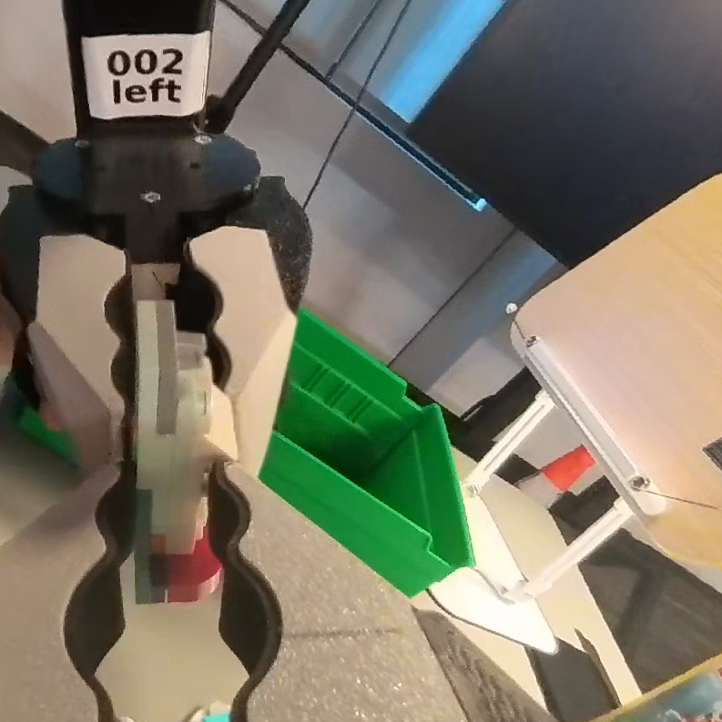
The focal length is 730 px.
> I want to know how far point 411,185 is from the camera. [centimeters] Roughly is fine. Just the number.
313
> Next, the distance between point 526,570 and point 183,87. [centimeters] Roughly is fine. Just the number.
67
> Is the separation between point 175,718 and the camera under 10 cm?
nope
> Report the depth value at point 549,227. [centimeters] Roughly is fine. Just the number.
169
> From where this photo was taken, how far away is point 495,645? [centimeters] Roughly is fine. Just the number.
63
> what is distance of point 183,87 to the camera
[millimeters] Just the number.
256
